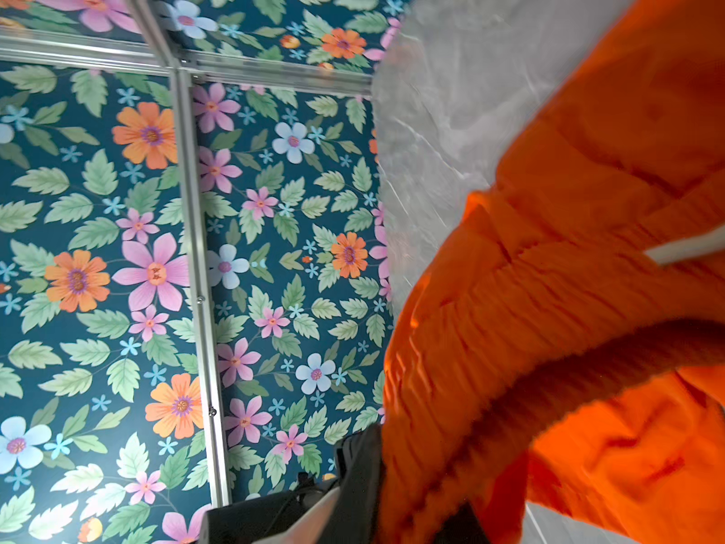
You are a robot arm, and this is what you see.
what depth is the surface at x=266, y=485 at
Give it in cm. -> That's 71.5 centimetres.
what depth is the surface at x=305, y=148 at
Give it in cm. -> That's 72.5 centimetres.
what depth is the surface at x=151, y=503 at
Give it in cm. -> That's 66.1 centimetres.
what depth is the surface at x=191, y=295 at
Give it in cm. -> That's 67.3 centimetres.
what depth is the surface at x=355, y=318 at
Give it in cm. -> That's 76.1 centimetres.
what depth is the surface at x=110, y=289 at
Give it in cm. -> That's 63.9 centimetres.
